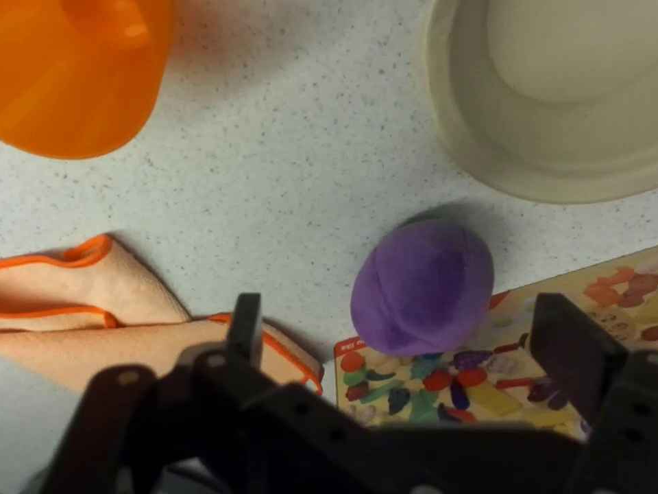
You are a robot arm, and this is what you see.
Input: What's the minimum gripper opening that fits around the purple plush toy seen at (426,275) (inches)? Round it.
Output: 3 inches
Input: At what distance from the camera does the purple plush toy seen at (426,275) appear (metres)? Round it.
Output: 0.25 metres
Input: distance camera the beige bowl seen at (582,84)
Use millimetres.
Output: 234 millimetres
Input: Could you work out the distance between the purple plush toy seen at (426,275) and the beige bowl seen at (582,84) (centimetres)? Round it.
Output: 11 centimetres
